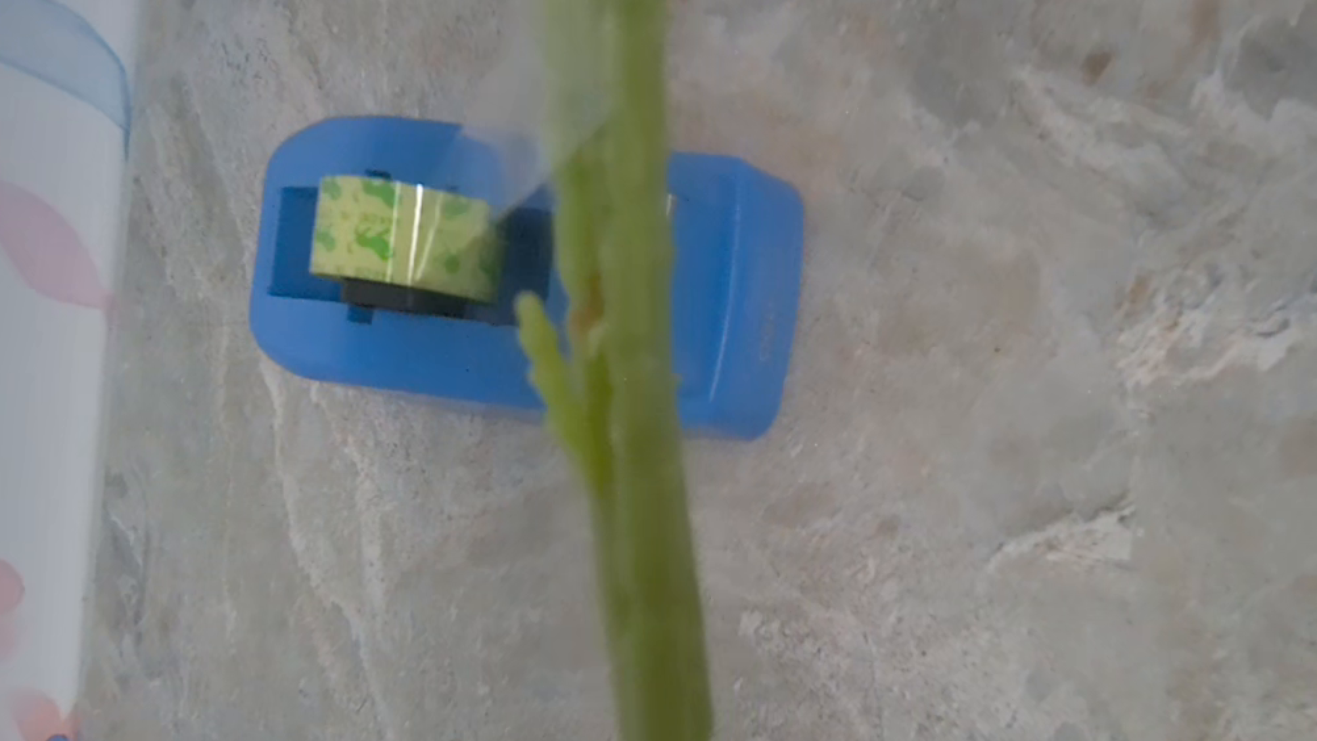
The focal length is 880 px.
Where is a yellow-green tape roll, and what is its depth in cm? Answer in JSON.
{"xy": [414, 237], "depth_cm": 16.7}
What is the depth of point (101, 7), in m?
0.34
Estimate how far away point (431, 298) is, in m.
0.18
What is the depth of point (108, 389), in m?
0.32
